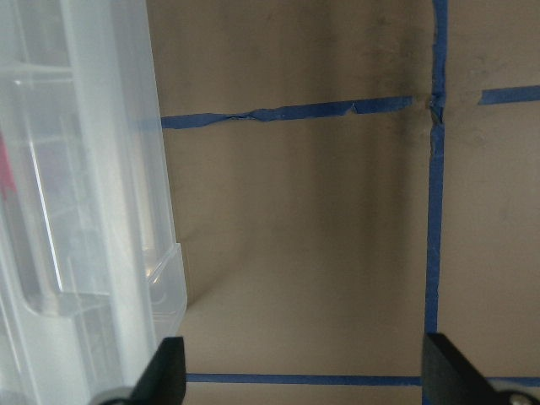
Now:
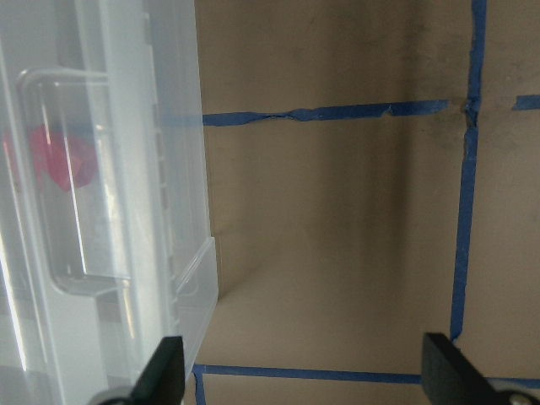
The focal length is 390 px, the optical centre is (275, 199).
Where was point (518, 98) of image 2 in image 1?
[483, 92]
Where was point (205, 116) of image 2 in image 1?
[163, 118]
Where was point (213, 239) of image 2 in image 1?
[178, 245]
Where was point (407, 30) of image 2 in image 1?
[367, 25]
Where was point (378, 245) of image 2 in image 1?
[348, 247]
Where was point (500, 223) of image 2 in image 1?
[470, 220]
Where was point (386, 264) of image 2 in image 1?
[356, 266]
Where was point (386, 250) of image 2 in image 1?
[356, 251]
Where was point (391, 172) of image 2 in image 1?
[357, 172]
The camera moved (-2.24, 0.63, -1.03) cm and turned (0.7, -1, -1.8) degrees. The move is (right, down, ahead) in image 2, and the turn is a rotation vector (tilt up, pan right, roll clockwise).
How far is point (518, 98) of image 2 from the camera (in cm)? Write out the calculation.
Match in image 1: (483, 92)
Lens distortion: small
With the camera's turn undone = (483, 92) rotated by (-0.7, 1, 1.8) degrees = (494, 103)
Parallax in x = 494 - 518 = -24 px
Pixels from centre = 494 - 275 = 219 px
Depth = (focal length * move right - pixels from centre * move ahead) / parallax = (390 * (-2.24) - 219 * (-1.03)) / (-24) = (-873.6 - (-225.57)) / (-24) = -648.03 / (-24) = 27.0 cm
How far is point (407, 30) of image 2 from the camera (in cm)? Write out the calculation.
Match in image 1: (367, 25)
Lens distortion: small
With the camera's turn undone = (367, 25) rotated by (-0.7, 1, 1.8) degrees = (379, 33)
Parallax in x = 379 - 407 = -28 px
Pixels from centre = 379 - 275 = 104 px
Depth = (focal length * move right - pixels from centre * move ahead) / parallax = (390 * (-2.24) - 104 * (-1.03)) / (-28) = (-873.6 - (-107.12)) / (-28) = -766.48 / (-28) = 27.4 cm
